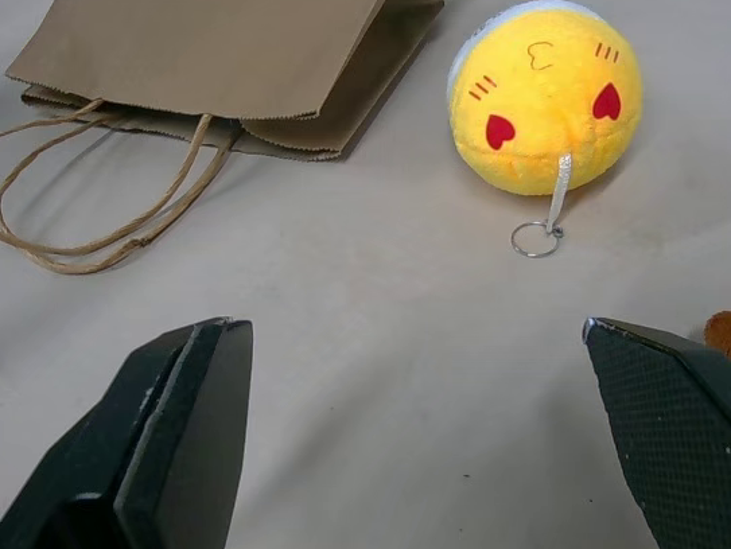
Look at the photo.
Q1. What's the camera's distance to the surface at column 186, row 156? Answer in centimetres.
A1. Somewhere near 23.1 centimetres.

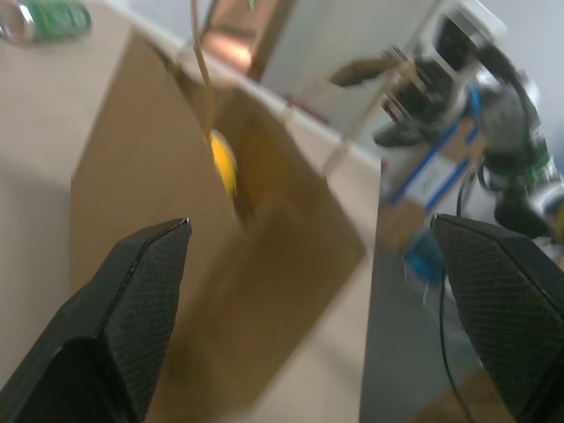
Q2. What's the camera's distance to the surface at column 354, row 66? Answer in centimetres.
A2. Somewhere near 34.6 centimetres.

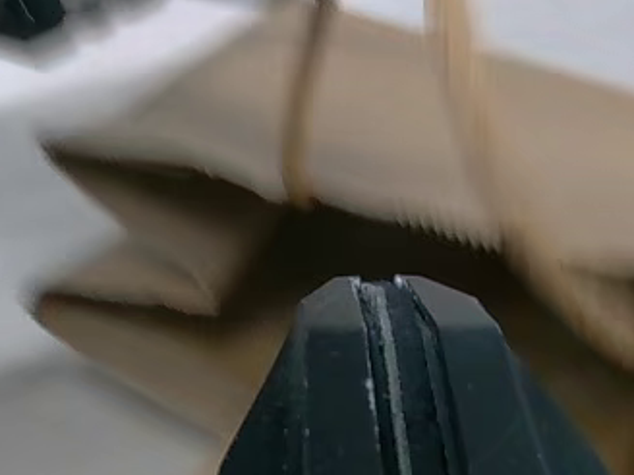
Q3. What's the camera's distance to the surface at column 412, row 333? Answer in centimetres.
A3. Somewhere near 7.6 centimetres.

